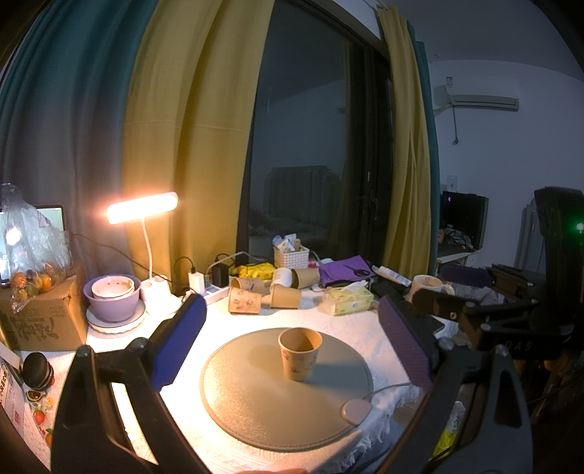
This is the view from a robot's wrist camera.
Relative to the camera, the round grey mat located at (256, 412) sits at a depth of 26 cm.
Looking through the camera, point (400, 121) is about 105 cm away.
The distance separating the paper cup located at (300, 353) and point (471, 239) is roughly 181 cm.
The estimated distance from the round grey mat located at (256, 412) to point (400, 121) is 140 cm.
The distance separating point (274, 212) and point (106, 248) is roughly 64 cm.
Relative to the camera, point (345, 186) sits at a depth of 131 cm.
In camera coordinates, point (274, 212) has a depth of 91 cm.
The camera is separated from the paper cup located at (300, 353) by 31 cm.
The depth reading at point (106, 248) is 44 cm.
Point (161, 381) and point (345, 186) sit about 135 cm from each other.
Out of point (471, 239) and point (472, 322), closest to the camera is point (472, 322).
